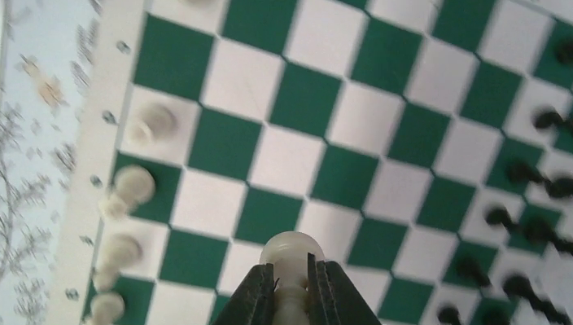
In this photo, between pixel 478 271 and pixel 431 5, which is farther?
pixel 478 271

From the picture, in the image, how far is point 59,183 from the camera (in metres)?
0.193

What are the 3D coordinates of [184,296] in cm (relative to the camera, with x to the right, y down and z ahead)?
(-6.4, 8.3, 21.9)

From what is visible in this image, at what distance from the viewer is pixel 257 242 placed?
0.216 metres

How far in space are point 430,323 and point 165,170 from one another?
8.37 inches

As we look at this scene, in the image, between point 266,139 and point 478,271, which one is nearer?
point 266,139

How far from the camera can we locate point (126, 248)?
20.4cm

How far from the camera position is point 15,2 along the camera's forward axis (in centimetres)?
16.8

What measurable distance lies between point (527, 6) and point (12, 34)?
0.919ft

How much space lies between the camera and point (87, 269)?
206 millimetres

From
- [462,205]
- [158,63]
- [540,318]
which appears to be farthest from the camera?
[540,318]

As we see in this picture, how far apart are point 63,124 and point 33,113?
0.015 meters

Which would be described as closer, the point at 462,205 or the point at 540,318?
the point at 462,205

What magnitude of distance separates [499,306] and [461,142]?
0.442ft

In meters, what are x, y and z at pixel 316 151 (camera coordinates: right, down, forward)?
(0.018, -0.007, 0.206)

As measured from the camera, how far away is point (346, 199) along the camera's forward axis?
0.710 ft

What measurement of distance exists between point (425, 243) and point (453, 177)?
4.8 cm

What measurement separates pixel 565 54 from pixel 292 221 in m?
0.197

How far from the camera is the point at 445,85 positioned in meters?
0.206

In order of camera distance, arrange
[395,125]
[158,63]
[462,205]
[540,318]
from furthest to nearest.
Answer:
[540,318] → [462,205] → [395,125] → [158,63]

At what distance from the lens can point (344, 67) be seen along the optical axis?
0.642 feet

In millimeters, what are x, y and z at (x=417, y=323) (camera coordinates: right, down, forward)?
(94, 116, 249)

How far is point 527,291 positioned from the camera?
0.794 feet
